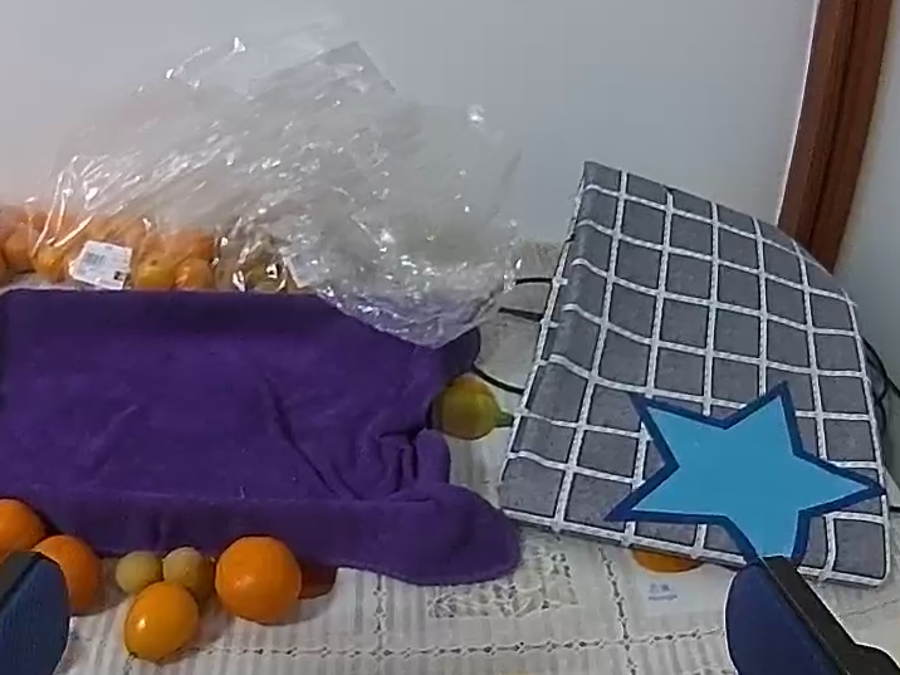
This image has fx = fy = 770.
grip width for the large orange at [254, 572] = 4.2 cm
the large orange at [254, 572] z-depth = 35.3 cm
the blue star distance from viewpoint = 42.7 cm
distance from the large orange at [254, 572] to the blue star at [743, 470] = 28.8 cm
